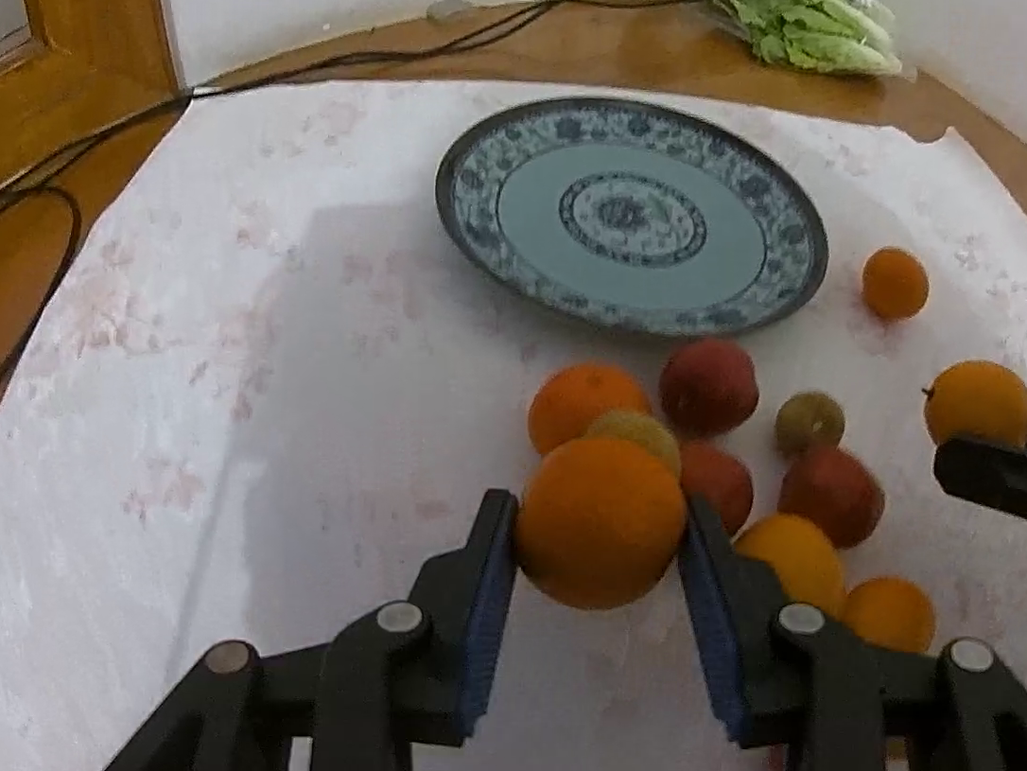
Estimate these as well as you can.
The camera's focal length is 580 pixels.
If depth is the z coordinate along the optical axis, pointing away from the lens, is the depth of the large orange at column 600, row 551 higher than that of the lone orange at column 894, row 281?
no
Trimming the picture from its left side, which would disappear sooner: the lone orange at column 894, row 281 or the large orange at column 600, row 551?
the large orange
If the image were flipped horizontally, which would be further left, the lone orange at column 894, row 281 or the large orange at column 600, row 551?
the lone orange
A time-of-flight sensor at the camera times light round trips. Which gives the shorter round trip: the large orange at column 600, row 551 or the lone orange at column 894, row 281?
the large orange
